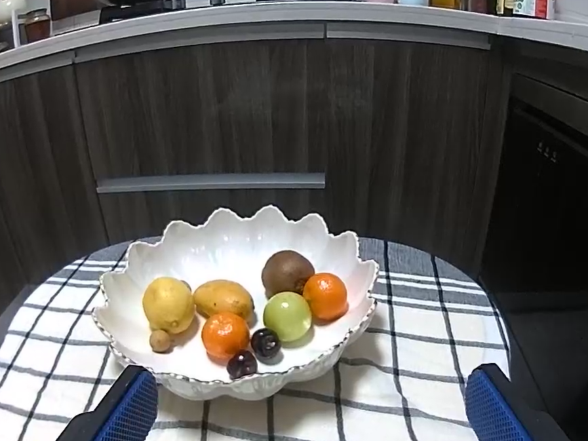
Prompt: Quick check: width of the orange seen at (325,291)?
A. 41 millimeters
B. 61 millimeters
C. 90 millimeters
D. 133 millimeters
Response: A. 41 millimeters

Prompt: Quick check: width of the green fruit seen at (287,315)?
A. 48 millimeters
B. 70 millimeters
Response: A. 48 millimeters

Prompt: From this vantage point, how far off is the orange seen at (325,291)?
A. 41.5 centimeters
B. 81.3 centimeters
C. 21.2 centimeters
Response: A. 41.5 centimeters

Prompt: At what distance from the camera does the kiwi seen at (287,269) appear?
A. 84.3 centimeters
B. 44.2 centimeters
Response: B. 44.2 centimeters

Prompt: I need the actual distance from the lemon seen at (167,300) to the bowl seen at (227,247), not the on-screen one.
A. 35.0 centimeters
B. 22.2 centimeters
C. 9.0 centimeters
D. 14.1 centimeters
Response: D. 14.1 centimeters

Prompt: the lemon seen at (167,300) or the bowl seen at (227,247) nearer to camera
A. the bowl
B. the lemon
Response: B. the lemon

